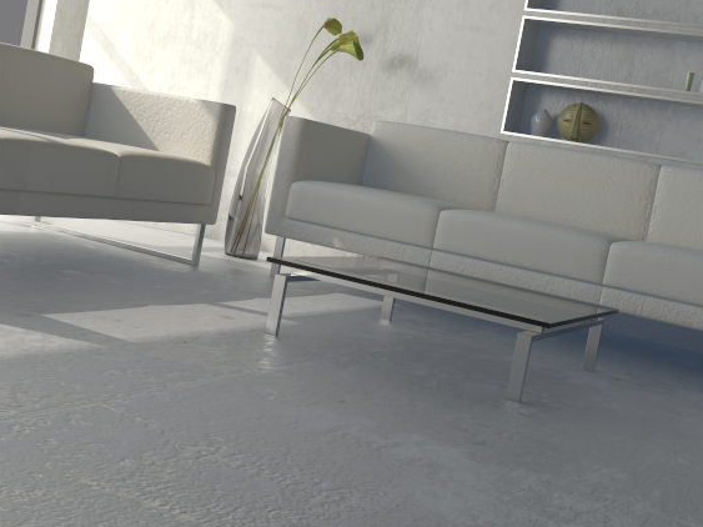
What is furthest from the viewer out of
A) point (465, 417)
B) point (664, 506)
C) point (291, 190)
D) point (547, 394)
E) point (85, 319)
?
point (291, 190)

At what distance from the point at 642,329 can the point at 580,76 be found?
1070 mm

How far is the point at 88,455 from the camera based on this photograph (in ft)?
5.00

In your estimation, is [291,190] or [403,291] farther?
[291,190]

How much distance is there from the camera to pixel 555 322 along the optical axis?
2.55m

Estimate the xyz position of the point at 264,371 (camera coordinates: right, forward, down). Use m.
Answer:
(-0.18, 2.33, 0.23)

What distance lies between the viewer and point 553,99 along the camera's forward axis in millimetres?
4673

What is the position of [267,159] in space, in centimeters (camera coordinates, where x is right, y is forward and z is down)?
(-34, 447, -42)

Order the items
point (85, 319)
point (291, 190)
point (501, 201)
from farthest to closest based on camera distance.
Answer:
point (501, 201)
point (291, 190)
point (85, 319)

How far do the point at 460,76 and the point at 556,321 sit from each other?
87.7 inches

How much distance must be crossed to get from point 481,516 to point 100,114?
114 inches

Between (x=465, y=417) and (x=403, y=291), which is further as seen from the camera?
(x=403, y=291)

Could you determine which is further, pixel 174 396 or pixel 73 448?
pixel 174 396

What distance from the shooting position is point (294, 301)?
11.5ft

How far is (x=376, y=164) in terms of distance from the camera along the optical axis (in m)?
4.51

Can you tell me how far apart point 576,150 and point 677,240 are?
0.49m

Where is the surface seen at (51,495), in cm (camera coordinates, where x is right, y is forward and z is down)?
(-36, 134, 28)

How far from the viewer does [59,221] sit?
4573 mm

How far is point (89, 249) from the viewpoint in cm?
383

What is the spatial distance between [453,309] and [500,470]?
818 mm

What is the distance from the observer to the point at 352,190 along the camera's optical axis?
3908mm

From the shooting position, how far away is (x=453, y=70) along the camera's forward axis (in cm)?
462

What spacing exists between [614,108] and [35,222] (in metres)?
2.37
